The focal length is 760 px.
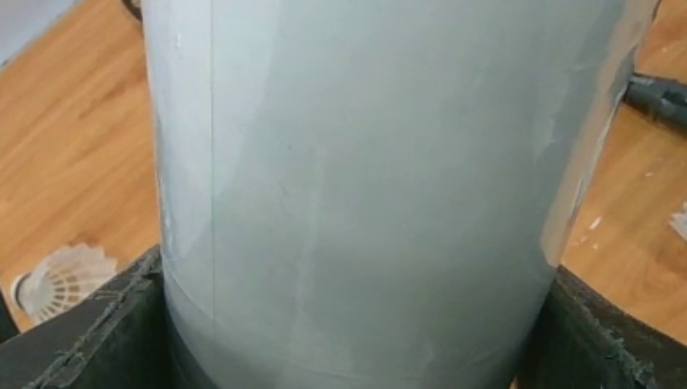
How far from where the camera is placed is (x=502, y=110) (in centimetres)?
7.7

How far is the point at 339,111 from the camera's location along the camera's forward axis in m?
0.076

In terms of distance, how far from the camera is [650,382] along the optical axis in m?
0.084

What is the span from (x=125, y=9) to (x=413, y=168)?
2.051ft

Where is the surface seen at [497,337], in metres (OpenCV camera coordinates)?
(0.021, 0.020, 0.106)

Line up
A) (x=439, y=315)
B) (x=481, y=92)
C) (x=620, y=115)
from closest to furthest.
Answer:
(x=481, y=92), (x=439, y=315), (x=620, y=115)

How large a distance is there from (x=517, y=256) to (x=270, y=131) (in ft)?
0.117

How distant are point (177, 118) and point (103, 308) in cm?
3.5

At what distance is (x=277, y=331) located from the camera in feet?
0.324

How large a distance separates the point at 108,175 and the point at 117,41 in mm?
138

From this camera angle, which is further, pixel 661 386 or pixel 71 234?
pixel 71 234

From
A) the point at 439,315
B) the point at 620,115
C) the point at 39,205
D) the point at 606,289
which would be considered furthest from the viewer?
the point at 39,205

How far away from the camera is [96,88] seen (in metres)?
0.614

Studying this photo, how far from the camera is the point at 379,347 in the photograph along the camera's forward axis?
0.322 ft

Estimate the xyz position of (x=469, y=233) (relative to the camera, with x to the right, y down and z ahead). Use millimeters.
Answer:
(14, 4, 87)

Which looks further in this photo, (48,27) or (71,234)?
(48,27)

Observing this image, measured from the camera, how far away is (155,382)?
0.121m

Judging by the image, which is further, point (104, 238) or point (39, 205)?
point (39, 205)

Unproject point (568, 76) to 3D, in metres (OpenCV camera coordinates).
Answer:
(0.023, -0.012, 0.077)

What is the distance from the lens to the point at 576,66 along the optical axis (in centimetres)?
7.7

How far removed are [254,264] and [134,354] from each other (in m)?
0.029

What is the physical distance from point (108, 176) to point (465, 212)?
50.7cm

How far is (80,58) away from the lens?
2.110ft
